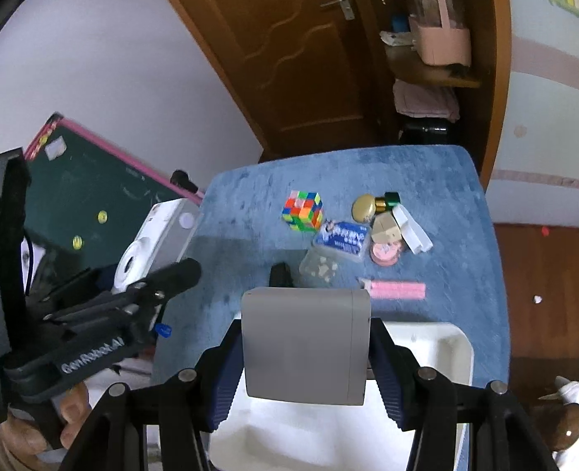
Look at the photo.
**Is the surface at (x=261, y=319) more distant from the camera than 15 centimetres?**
Nope.

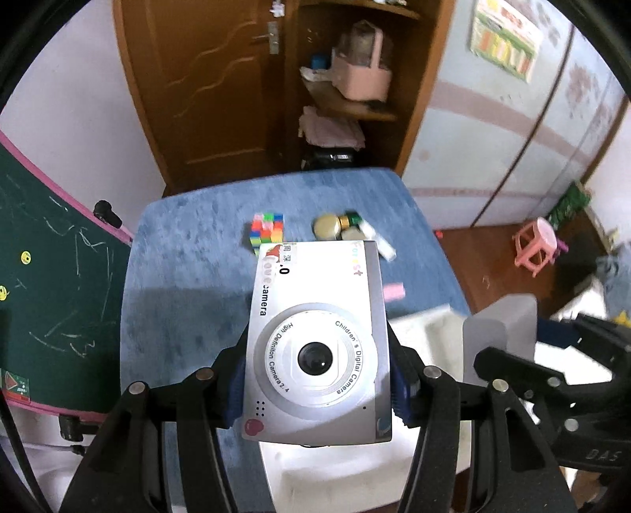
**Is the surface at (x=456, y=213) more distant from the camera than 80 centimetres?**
Yep.

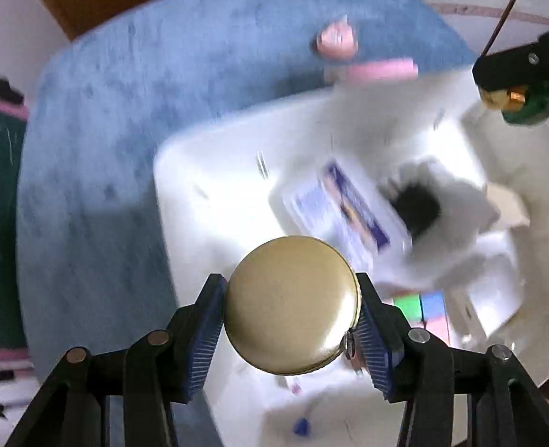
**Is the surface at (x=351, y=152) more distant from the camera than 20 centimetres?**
Yep.

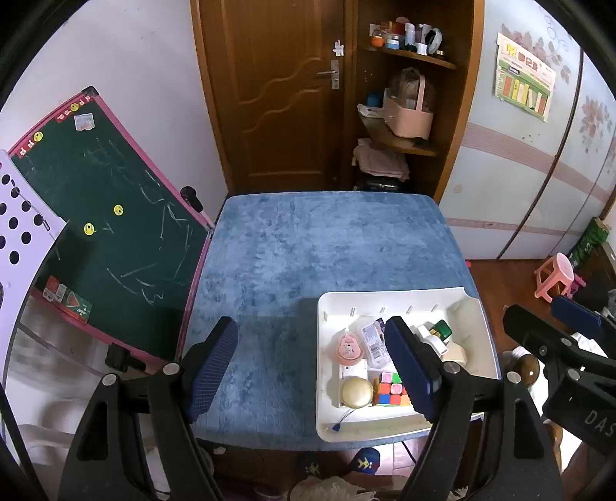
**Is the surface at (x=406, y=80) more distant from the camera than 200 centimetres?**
Nope.

